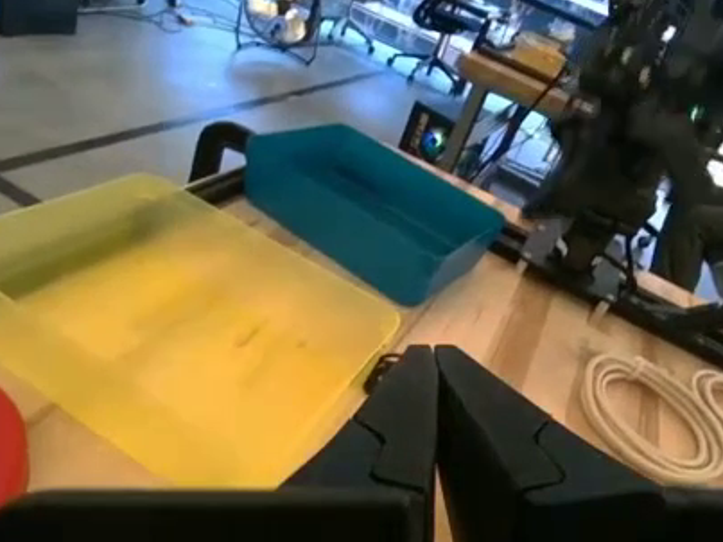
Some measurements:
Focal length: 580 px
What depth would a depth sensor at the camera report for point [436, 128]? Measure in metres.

2.48 meters

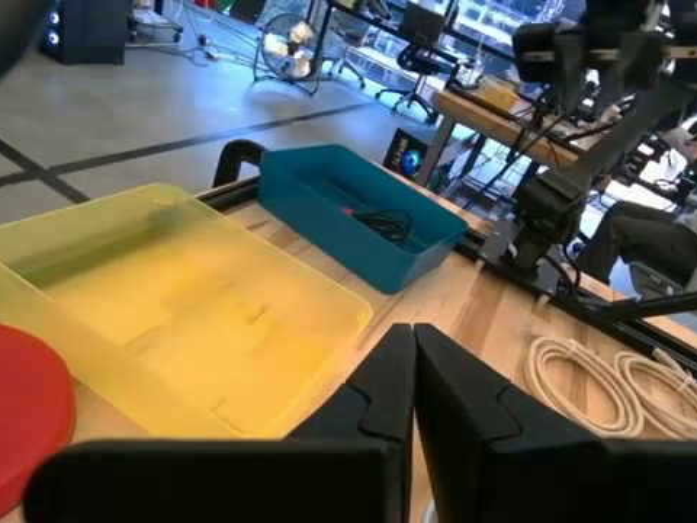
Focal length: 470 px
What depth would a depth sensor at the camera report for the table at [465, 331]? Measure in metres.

0.56 meters

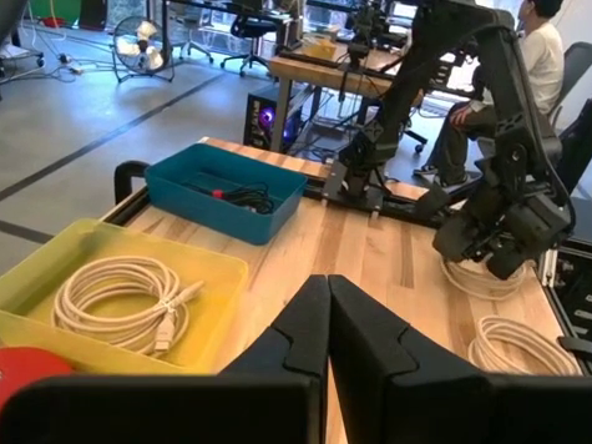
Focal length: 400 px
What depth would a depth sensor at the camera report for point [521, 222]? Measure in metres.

0.55 meters

